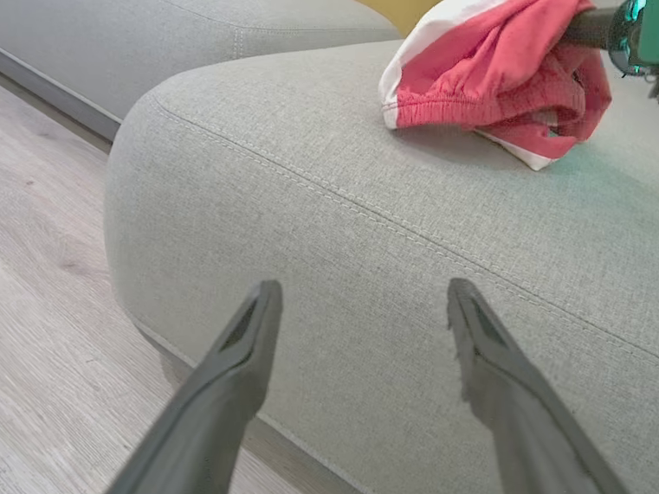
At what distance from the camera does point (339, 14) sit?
77.3 centimetres

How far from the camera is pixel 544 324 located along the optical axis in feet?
0.759

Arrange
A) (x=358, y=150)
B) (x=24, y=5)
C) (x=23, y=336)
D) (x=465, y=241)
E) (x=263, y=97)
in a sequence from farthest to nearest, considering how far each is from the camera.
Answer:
(x=24, y=5) → (x=23, y=336) → (x=263, y=97) → (x=358, y=150) → (x=465, y=241)

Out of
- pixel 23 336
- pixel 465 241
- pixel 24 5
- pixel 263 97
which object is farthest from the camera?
pixel 24 5

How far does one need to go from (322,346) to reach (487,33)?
0.799 ft

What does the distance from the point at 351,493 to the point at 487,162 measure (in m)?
0.308

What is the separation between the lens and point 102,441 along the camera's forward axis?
0.450 meters

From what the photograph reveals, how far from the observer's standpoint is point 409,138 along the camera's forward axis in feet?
1.017

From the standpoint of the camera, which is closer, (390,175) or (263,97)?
(390,175)

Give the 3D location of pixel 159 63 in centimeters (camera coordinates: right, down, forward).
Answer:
(-25.5, -27.7, 65.7)

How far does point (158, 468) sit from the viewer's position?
0.221 feet

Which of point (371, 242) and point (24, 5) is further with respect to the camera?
point (24, 5)

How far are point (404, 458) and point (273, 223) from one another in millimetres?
189

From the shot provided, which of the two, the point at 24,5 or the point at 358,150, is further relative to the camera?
the point at 24,5

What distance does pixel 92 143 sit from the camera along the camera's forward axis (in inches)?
34.98

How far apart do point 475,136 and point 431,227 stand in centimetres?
11.8

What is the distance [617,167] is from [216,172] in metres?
0.338

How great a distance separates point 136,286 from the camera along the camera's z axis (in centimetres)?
40.4

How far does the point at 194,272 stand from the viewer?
347 millimetres

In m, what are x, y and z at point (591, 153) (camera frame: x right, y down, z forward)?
(0.239, -0.086, 0.361)

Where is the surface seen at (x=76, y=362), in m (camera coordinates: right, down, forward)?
(-0.289, 0.133, 0.513)

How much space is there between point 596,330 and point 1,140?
1.014 m

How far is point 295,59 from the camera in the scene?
1.410 feet
